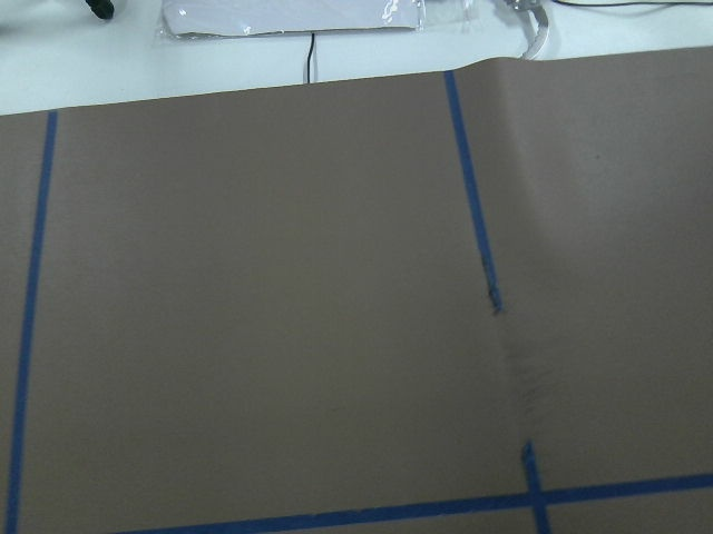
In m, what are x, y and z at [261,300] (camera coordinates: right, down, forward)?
(-0.083, 0.027, 0.451)

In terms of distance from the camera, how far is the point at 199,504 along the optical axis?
399 millimetres

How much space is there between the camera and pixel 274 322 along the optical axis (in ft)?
1.46

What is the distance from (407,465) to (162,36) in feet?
1.99

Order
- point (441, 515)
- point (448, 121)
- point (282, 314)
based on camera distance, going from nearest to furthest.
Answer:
1. point (441, 515)
2. point (282, 314)
3. point (448, 121)

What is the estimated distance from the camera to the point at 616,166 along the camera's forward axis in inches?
18.82

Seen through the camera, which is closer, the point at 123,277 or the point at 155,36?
the point at 123,277

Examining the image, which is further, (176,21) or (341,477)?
(176,21)

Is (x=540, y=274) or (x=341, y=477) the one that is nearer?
(x=341, y=477)

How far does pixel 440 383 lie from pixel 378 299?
3.41 inches

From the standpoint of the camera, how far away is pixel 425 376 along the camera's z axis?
0.42 meters

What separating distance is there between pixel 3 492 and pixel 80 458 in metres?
0.06

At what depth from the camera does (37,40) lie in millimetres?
683

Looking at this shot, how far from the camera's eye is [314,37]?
26.43 inches

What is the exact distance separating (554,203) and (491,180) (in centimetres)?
5.9

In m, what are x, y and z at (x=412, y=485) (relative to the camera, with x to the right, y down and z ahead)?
(0.043, 0.165, 0.396)

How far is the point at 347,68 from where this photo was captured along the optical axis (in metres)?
0.65

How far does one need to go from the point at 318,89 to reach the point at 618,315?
0.35 m

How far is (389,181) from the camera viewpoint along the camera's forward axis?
48.4 centimetres

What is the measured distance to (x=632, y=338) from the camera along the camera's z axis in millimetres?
425

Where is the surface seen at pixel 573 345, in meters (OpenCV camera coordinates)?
(0.177, 0.062, 0.425)

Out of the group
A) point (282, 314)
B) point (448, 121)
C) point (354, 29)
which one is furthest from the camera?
point (354, 29)

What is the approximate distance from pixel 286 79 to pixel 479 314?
0.39 meters
